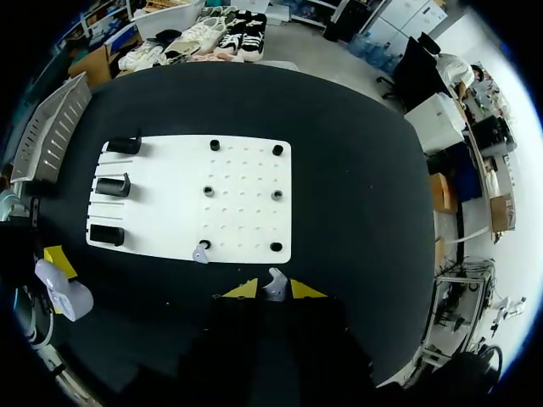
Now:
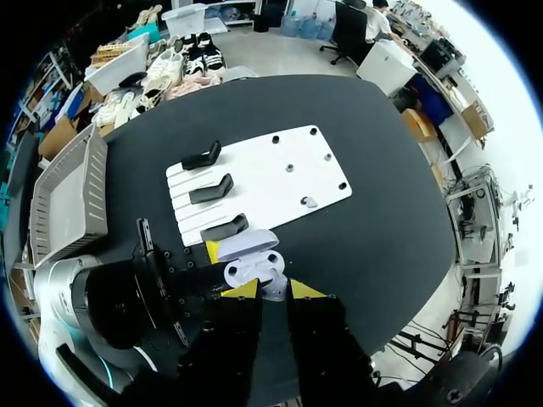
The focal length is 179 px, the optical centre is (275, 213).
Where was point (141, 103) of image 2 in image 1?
[159, 60]
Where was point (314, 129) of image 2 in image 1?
[280, 147]
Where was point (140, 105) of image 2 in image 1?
[157, 62]
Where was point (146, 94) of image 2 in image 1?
[166, 53]
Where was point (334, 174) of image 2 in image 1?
[273, 224]
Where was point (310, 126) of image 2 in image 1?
[276, 142]
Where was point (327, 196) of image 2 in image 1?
[244, 251]
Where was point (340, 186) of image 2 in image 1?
[273, 245]
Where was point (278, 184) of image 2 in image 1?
[183, 207]
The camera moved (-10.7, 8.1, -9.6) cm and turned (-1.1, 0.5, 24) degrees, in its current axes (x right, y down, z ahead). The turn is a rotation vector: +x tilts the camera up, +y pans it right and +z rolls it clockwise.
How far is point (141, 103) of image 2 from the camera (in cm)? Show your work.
Same point in image 1: (159, 60)
Lens distortion: too large to triangulate
Depth by eye ≈ 45.3 cm
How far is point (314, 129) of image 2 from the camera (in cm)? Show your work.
Same point in image 1: (280, 147)
Lens distortion: too large to triangulate
Depth by eye ≈ 31.3 cm
